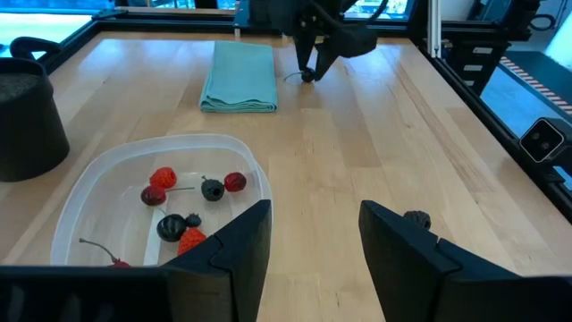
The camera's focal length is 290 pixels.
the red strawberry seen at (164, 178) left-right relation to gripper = Left
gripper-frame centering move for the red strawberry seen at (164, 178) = Left 14.3 cm / down 6.3 cm
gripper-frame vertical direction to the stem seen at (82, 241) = Down
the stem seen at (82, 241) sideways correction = Left 19.8 cm
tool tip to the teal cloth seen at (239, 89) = 37.4 cm
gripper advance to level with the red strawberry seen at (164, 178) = 18.6 cm
